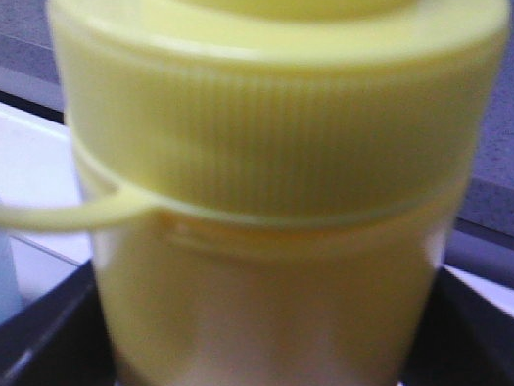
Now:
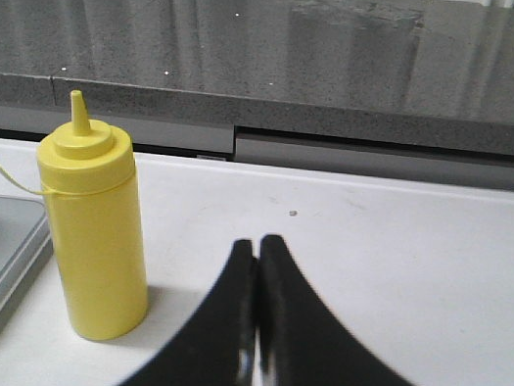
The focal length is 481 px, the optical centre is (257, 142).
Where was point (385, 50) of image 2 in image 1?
out of view
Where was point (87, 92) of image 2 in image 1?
hidden
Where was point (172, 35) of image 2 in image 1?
hidden
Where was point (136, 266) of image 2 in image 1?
out of view
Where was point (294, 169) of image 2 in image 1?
out of view
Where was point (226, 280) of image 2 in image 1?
on the gripper
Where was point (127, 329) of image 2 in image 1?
out of view
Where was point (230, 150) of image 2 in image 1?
hidden
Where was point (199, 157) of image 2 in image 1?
hidden
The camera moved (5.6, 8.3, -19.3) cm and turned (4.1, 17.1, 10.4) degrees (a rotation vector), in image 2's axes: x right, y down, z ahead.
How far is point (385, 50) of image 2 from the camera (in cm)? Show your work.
Same point in image 1: out of view, so can't triangulate
Estimated depth ≈ 74.7 cm
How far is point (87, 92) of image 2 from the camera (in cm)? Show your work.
Same point in image 1: hidden, so can't triangulate
Estimated depth ≈ 59.1 cm
